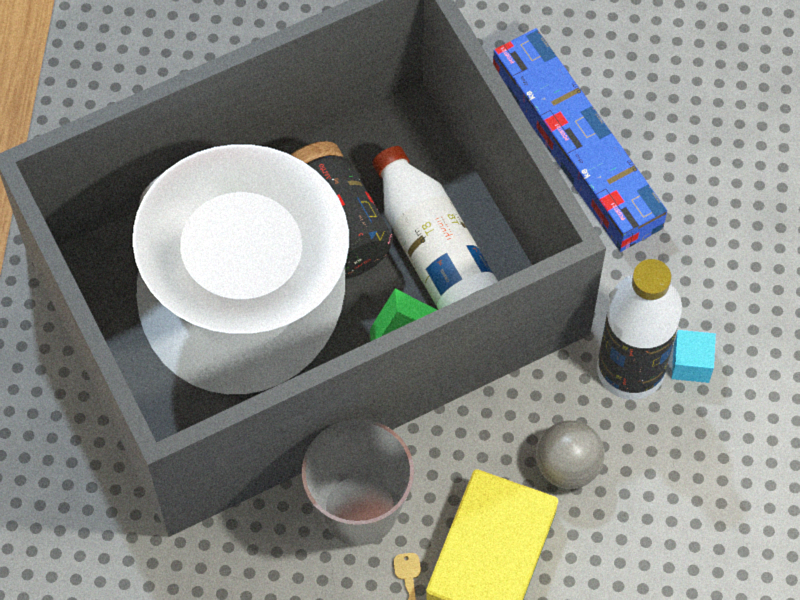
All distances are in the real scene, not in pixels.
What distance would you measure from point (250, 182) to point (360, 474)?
26.0 centimetres

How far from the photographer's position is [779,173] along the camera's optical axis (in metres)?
2.029

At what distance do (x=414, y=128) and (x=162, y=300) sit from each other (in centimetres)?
33.7

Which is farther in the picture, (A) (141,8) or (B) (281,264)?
(A) (141,8)

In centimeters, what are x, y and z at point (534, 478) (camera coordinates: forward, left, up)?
(190.9, -11.3, -15.0)

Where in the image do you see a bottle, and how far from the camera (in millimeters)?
[639,331], 1818 millimeters

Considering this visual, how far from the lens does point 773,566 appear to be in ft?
6.156

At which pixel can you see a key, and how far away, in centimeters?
[407,571], 187.1 centimeters

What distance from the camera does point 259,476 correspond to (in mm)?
1870

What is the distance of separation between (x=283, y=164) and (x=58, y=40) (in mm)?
317

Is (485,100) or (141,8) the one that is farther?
(141,8)

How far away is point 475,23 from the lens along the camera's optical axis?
2095mm

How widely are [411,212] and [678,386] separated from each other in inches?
10.71

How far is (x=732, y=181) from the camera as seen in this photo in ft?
6.647

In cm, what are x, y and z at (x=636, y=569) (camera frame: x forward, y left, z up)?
(187.5, -19.5, -22.2)

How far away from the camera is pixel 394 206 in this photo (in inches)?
77.20

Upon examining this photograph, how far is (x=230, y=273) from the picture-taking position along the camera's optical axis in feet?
6.091

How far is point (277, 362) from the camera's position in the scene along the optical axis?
6.320 ft
